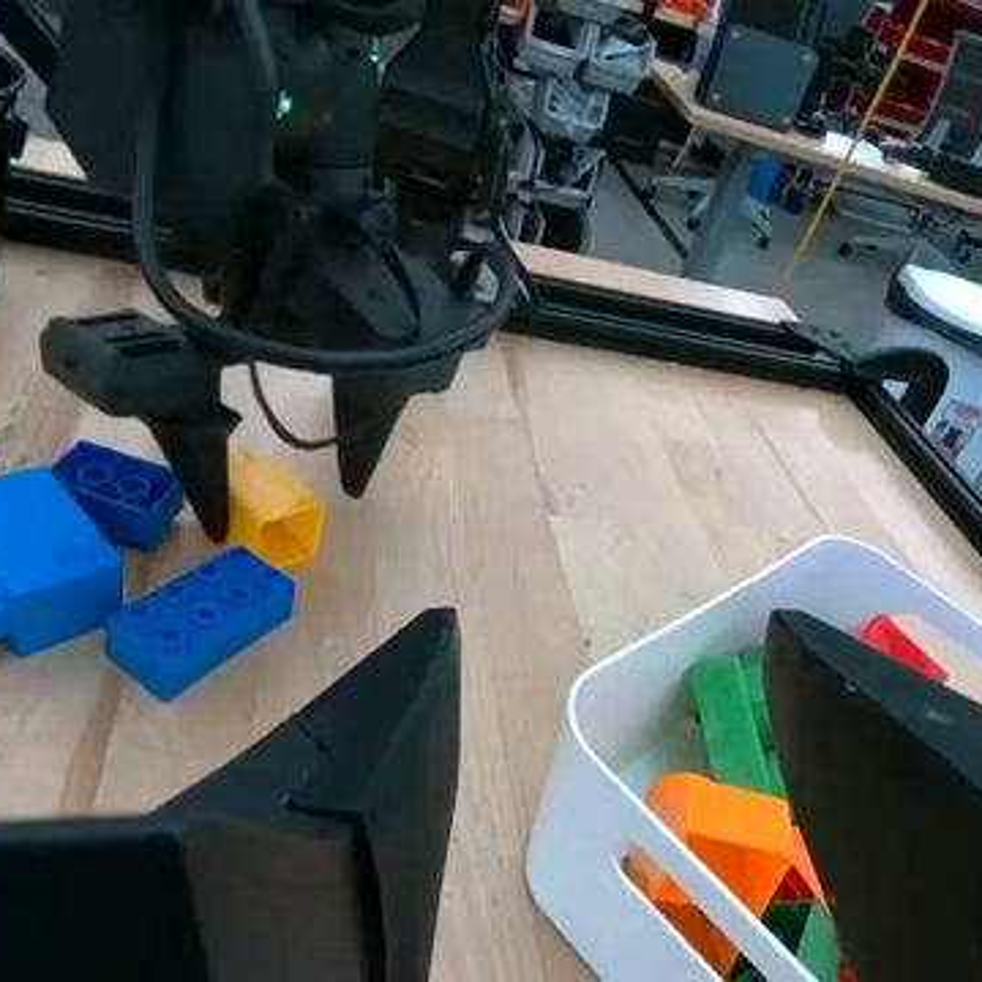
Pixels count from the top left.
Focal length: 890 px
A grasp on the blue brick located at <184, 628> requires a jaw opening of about 1.4 inches.
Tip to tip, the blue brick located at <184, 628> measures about 2.5 inches.
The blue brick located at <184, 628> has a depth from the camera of 12.5 inches.
